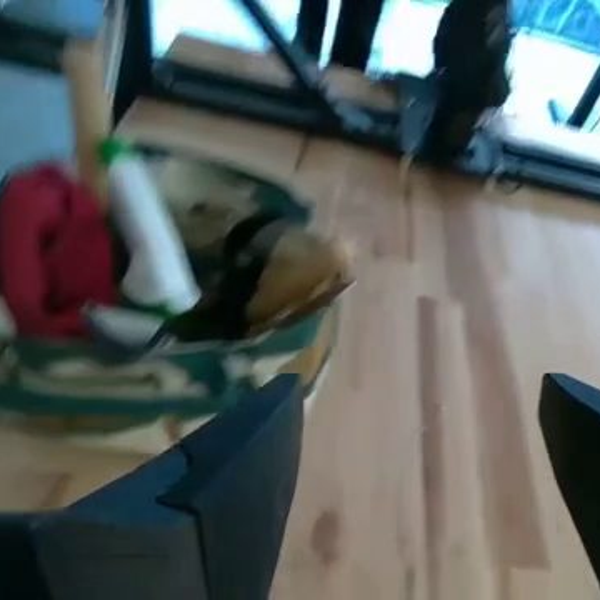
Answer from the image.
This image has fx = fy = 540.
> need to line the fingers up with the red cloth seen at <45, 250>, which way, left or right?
Left.
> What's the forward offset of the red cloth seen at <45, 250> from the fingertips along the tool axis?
About 6.1in.
